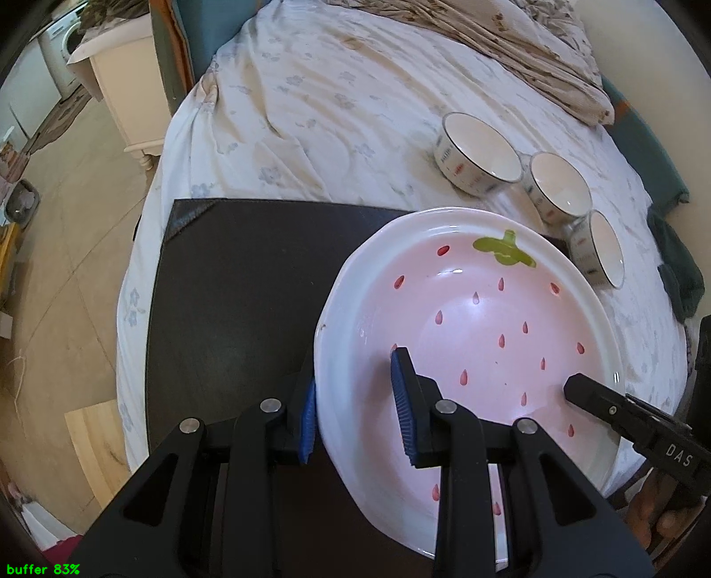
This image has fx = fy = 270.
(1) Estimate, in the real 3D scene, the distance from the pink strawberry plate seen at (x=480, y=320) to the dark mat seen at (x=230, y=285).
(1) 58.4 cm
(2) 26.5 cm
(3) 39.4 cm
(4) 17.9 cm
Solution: 4
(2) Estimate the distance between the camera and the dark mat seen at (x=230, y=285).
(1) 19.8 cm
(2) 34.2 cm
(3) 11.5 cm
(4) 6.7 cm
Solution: 1
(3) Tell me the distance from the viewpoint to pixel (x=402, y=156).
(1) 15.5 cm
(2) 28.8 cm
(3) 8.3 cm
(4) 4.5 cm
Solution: 2
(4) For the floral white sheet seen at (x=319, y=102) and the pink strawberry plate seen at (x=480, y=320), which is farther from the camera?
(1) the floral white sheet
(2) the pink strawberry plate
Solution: 1
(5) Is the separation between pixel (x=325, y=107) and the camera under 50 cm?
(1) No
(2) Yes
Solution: 2
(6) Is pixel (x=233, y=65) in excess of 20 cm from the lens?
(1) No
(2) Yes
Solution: 2
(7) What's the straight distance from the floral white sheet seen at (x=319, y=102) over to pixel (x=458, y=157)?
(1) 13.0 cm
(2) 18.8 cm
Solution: 2
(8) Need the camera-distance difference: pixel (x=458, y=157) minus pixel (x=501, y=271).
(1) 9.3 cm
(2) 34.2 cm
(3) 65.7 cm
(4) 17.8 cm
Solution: 1
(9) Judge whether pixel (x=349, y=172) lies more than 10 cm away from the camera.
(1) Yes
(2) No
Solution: 1
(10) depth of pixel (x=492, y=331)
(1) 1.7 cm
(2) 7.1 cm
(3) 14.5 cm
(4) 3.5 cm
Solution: 3
